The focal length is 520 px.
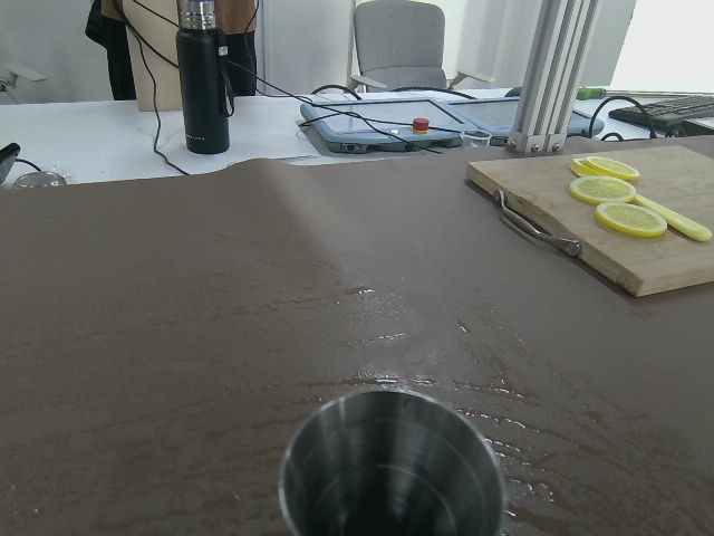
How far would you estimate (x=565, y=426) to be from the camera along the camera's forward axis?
0.908 feet

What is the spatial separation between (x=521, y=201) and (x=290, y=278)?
0.24 meters

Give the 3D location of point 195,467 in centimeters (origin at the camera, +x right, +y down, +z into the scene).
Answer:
(-7.5, 9.1, 24.0)

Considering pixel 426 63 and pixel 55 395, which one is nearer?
pixel 55 395

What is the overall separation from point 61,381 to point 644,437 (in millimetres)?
312

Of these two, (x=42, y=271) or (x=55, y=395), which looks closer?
(x=55, y=395)

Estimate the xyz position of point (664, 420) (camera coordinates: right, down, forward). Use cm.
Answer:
(16.9, 8.2, 28.5)

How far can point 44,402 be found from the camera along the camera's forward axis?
26.5 centimetres

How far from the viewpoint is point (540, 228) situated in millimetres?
467

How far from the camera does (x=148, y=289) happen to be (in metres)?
0.35

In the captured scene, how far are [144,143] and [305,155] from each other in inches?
10.72

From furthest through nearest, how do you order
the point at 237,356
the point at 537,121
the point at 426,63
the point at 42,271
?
the point at 426,63 > the point at 537,121 > the point at 42,271 > the point at 237,356

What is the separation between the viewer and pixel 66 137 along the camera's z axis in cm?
87.5

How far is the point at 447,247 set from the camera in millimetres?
433

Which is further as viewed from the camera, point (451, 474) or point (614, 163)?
point (614, 163)

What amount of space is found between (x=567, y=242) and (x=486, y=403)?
0.660 feet

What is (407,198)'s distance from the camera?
50.9cm

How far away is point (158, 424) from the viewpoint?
0.26 meters

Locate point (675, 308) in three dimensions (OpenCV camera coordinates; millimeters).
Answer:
(233, 28, 379)

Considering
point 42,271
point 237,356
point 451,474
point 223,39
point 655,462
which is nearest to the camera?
point 451,474

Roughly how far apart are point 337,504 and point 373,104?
0.97 metres

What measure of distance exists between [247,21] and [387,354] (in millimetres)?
1169

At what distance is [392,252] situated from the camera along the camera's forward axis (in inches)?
16.49
